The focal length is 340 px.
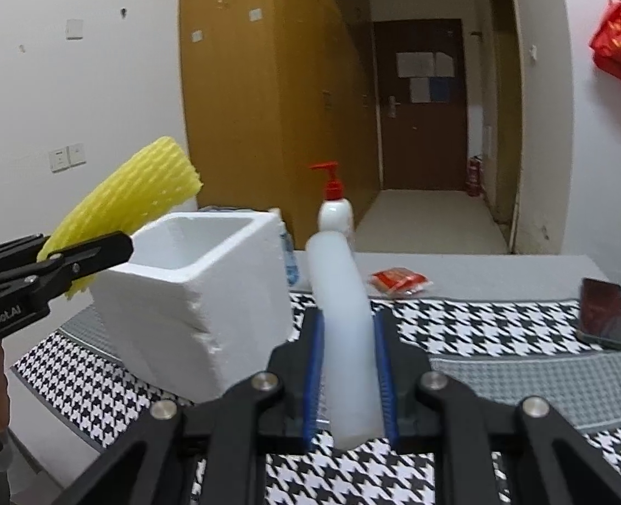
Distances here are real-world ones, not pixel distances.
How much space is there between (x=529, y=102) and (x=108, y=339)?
2098 millimetres

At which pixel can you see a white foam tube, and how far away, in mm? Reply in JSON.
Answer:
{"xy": [345, 329], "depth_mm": 122}

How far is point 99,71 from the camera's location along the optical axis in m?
1.07

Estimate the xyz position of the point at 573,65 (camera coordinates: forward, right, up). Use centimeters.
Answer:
(82.7, 97.7, 70.1)

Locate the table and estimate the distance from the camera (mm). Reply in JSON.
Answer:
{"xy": [512, 351], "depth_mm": 335}

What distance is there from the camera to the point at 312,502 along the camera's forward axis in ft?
0.72

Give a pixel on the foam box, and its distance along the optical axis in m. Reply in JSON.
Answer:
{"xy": [199, 296], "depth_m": 0.266}

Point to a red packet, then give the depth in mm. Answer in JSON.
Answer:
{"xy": [399, 282], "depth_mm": 480}

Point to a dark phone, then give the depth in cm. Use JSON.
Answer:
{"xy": [603, 312], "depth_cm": 32.6}

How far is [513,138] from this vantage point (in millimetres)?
2243

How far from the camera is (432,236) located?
2.56 metres

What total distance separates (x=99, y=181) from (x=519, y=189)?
7.595 feet

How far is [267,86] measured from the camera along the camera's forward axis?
4.655 ft

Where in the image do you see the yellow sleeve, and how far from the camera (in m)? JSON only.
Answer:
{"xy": [128, 197], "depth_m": 0.169}

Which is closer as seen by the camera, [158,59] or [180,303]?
[180,303]

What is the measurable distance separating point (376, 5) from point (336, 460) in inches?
164.67

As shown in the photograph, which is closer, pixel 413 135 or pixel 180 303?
pixel 180 303

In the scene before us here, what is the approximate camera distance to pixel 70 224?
0.518 ft

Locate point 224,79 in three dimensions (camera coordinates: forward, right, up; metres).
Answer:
(1.475, -0.445, 0.839)

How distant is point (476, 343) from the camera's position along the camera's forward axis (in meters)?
0.36

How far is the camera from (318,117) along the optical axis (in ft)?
6.29

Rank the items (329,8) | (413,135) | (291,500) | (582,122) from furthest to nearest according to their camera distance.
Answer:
(413,135) → (329,8) → (582,122) → (291,500)

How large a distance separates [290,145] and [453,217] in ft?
6.26
